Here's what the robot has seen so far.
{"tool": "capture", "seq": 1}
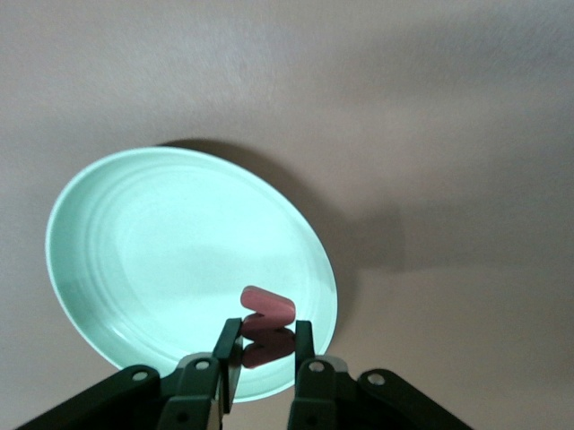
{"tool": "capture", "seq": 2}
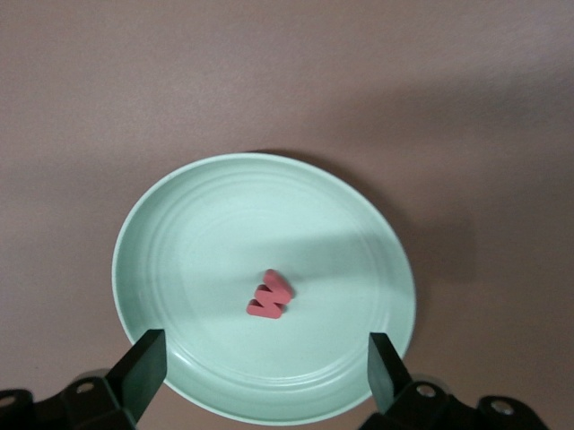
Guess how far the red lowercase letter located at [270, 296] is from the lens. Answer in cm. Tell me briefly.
Around 23.9 centimetres.

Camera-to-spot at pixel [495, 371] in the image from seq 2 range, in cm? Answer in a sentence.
The depth is 24.7 centimetres.

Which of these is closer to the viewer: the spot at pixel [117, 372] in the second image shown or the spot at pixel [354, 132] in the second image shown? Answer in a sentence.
The spot at pixel [117, 372] in the second image shown is in front.

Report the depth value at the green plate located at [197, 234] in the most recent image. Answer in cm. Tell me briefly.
About 24.1 centimetres from the camera.

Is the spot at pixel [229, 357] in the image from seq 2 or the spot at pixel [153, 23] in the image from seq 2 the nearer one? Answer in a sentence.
The spot at pixel [153, 23] in the image from seq 2 is nearer the lens.

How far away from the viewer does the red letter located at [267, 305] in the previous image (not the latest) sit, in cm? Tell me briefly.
About 15.2 centimetres.

